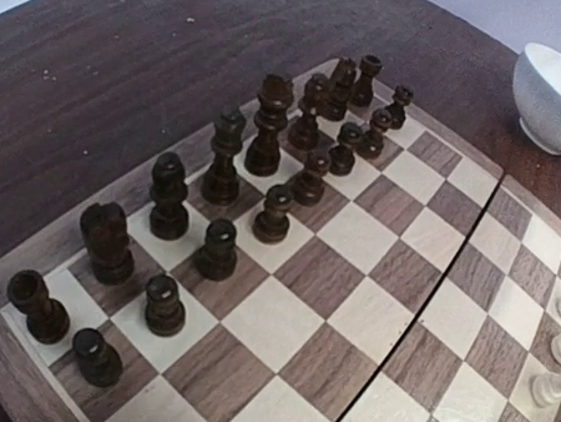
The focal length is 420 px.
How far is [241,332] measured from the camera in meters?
0.154

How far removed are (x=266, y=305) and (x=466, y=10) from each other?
1.875 feet

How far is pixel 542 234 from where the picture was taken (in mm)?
226

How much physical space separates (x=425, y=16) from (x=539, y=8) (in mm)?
180

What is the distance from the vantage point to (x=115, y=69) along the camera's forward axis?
11.08 inches

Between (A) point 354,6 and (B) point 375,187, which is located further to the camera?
(A) point 354,6

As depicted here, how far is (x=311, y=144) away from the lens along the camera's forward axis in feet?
0.730

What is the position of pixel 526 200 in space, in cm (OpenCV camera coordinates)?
(15.9, -0.9, 24.1)

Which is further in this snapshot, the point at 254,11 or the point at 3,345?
the point at 254,11

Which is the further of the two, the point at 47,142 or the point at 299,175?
the point at 47,142

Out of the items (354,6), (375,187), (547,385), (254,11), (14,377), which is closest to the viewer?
(14,377)

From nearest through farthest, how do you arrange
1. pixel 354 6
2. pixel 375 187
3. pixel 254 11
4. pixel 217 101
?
pixel 375 187
pixel 217 101
pixel 254 11
pixel 354 6

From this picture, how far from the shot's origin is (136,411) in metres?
0.127

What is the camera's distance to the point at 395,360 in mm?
159

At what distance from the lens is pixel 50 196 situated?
20.4 cm

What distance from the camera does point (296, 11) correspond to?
0.390 meters

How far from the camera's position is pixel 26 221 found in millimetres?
191

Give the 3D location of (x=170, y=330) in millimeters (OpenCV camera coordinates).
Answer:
(-40, 43, 145)

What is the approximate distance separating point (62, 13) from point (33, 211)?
240 mm

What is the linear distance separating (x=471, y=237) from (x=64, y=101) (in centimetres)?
26.5

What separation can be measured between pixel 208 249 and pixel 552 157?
33.7cm

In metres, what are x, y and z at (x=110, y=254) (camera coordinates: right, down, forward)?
(-0.061, 0.015, 0.141)

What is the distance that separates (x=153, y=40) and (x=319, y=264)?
240 millimetres
